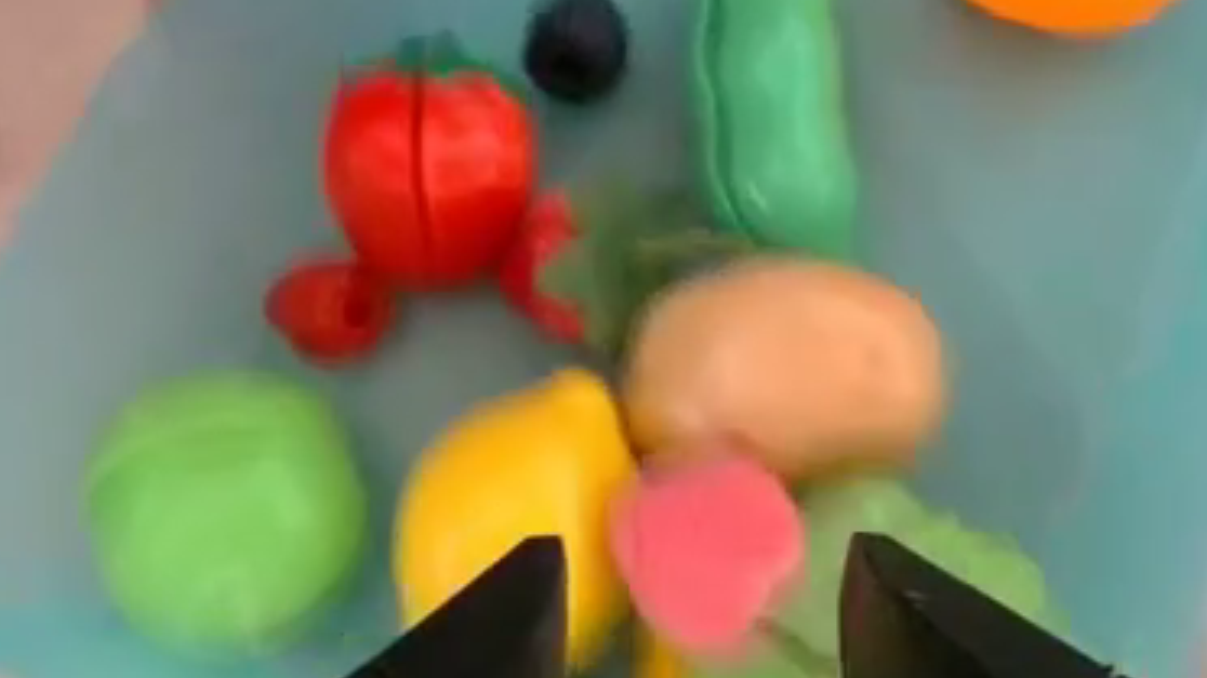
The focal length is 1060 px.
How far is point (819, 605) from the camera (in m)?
0.163
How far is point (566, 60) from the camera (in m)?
0.219
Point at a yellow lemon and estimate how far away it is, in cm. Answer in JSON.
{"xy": [507, 494], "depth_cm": 17.2}
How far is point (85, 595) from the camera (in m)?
0.219
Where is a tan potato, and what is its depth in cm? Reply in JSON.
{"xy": [790, 364], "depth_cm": 17.6}
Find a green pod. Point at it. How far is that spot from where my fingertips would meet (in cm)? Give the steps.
Where the fingertips would meet: pixel (710, 584), depth ≈ 11.0 cm
Green pod: pixel (773, 72), depth ≈ 20.1 cm
Ahead = object depth − fingertip depth = 20.1 − 11.0 = 9.1 cm
Right of the fingertips ≈ 2.1 cm
Down from the fingertips ≈ -8.2 cm
Straight-line distance = √(ahead² + right² + down²) = √(9.1² + 2.1² + (-8.2)²) = 12.4 cm
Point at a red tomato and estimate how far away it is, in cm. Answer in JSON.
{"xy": [429, 157], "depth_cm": 19.1}
